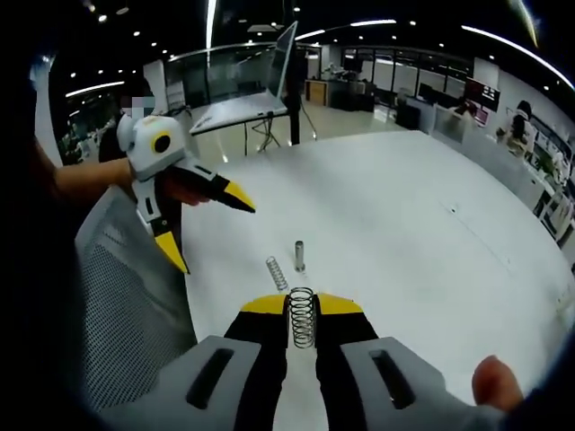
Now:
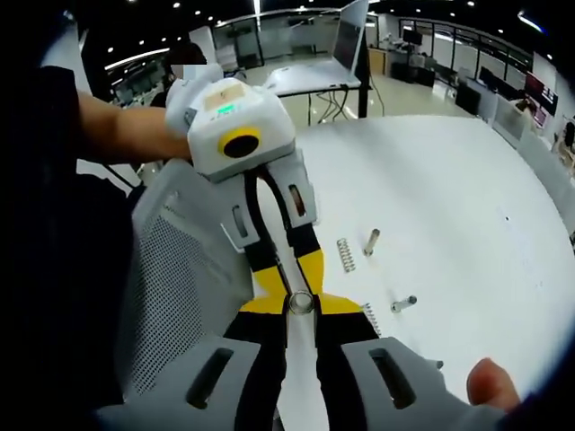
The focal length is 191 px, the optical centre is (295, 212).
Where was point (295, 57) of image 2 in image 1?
[239, 94]
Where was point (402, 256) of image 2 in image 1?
[338, 266]
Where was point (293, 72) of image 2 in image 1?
[229, 105]
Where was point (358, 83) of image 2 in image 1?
[284, 109]
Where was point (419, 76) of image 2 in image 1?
[359, 103]
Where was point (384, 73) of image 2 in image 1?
[325, 103]
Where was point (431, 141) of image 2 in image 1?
[364, 156]
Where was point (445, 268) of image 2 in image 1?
[390, 269]
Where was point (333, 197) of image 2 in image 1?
[263, 219]
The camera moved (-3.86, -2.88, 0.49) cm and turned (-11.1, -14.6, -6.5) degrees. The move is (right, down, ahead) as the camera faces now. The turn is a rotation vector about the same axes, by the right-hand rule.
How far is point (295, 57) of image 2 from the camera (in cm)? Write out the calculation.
Same point in image 1: (239, 94)
Lens distortion: too large to triangulate
Depth ~ 400.1 cm
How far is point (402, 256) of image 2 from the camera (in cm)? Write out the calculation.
Same point in image 1: (338, 266)
Lens distortion: too large to triangulate
Depth ~ 26.1 cm
